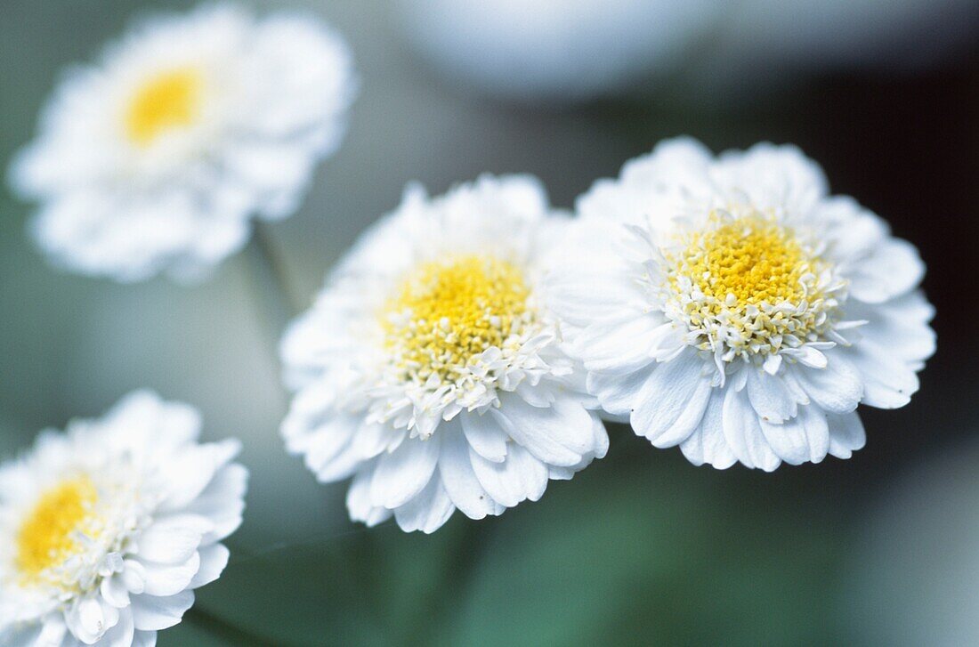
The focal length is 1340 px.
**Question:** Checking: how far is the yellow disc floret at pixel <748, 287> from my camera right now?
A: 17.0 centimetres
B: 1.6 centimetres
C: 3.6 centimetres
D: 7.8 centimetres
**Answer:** D

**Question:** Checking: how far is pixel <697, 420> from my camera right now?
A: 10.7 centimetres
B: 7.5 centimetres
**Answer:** B

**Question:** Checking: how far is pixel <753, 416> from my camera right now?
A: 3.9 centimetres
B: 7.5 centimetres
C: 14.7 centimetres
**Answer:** B

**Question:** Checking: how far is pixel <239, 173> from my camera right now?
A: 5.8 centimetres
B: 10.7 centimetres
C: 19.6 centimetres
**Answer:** B

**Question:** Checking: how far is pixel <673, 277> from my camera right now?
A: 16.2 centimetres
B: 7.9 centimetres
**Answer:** B

